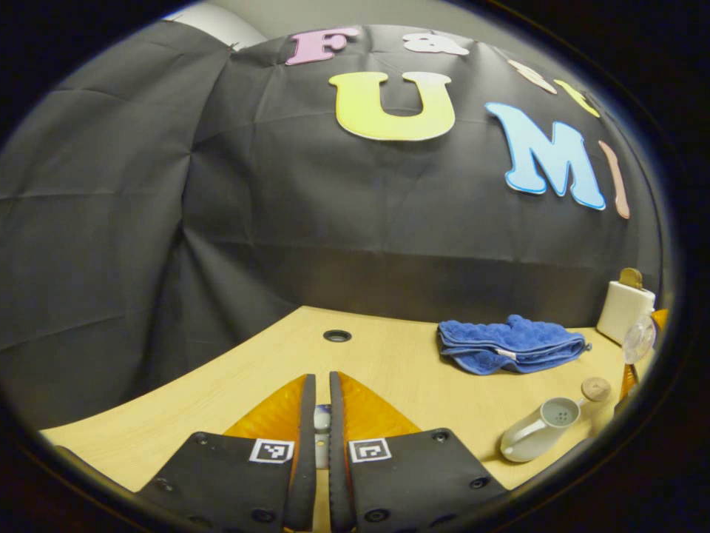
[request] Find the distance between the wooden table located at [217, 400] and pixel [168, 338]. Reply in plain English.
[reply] About 54.6 cm apart.
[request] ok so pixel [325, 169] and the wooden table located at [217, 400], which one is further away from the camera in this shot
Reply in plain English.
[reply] That would be pixel [325, 169].
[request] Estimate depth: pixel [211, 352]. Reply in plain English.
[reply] Estimated at 63.4 cm.
